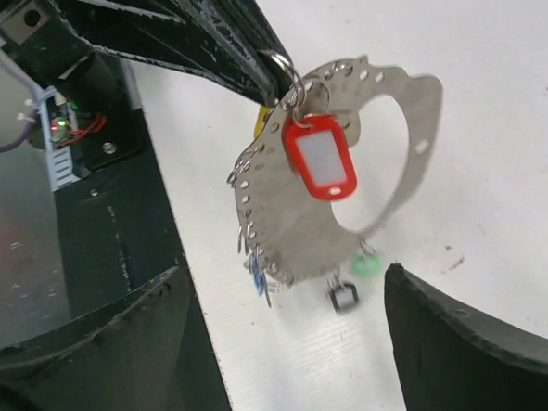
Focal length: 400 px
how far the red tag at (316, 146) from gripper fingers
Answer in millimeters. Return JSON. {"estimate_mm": 50}
